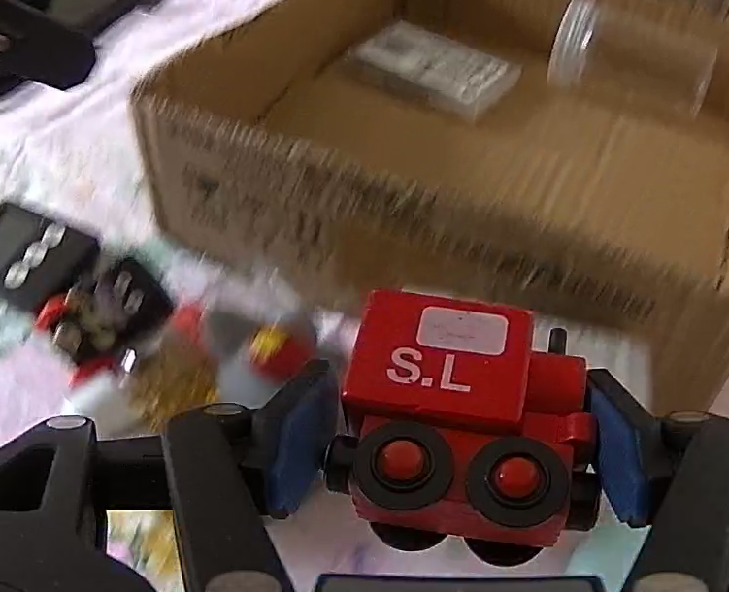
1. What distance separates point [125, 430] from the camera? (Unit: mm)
222 millimetres
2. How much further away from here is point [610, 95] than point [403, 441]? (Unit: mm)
281 millimetres
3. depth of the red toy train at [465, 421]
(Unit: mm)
123 millimetres
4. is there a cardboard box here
yes
